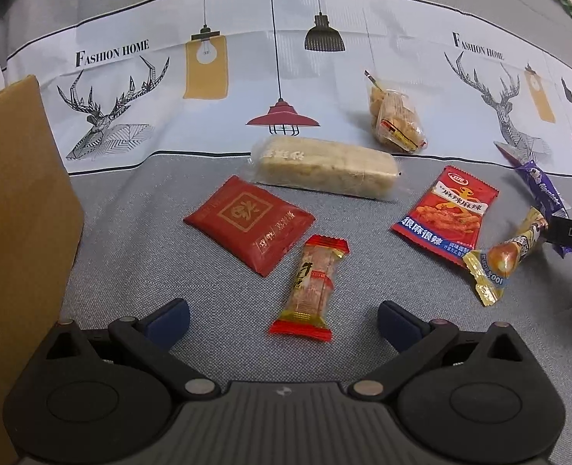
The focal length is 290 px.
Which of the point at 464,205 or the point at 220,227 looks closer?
the point at 220,227

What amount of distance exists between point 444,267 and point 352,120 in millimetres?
205

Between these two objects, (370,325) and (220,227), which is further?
(220,227)

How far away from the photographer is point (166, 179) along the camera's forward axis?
0.223 meters

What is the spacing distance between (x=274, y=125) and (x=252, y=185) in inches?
4.67

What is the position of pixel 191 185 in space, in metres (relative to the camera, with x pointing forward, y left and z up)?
(0.218, 0.075, 0.037)

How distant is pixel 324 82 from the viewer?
32.7 cm

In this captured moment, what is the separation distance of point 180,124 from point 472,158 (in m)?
0.334

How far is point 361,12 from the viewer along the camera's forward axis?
12.32 inches

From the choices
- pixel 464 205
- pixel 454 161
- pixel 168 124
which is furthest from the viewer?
pixel 168 124

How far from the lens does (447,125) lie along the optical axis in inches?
12.07

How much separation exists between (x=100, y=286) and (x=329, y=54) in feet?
1.196

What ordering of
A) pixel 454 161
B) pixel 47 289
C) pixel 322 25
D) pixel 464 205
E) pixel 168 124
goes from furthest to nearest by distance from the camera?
pixel 322 25 → pixel 168 124 → pixel 454 161 → pixel 464 205 → pixel 47 289

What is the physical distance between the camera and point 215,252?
0.173 m

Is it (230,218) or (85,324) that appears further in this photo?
(230,218)

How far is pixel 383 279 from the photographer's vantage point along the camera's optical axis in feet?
0.524

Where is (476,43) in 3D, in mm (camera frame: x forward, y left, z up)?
(325, -322, 320)

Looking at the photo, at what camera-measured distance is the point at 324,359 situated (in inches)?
4.97

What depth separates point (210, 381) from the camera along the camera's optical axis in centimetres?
6.1

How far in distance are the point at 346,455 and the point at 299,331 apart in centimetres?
9.3

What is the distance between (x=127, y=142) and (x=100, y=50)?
204 millimetres

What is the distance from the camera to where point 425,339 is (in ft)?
0.261

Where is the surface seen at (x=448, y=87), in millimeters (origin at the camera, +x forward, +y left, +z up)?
(328, -235, 210)
